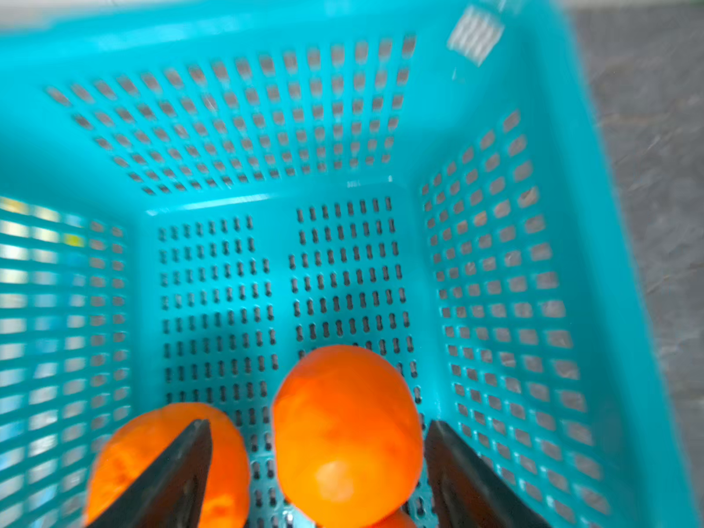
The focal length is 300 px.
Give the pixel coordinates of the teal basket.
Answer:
[236, 31]

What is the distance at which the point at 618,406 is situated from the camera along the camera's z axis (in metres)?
0.102

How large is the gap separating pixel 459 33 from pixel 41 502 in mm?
271

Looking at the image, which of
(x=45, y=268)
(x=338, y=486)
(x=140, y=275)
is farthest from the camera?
(x=140, y=275)

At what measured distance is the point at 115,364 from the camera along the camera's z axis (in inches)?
6.68

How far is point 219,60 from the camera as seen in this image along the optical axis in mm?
122

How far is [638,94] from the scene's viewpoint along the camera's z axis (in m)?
0.238

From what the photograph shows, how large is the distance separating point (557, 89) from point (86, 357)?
0.825ft

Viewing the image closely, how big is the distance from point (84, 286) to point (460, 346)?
0.730 feet

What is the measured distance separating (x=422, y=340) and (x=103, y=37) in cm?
21.3

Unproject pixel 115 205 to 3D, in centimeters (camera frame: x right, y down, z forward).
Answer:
(-15.3, -3.5, 17.7)

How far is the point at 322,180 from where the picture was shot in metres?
0.203

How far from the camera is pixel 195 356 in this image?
0.615 ft

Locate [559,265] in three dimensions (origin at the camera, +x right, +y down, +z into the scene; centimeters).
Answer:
(7.6, 0.1, 11.7)

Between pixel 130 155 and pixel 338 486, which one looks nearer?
pixel 338 486

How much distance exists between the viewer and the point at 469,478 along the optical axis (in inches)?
2.79

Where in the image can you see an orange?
[346,434]

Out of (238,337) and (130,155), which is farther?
(238,337)

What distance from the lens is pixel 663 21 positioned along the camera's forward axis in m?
0.247
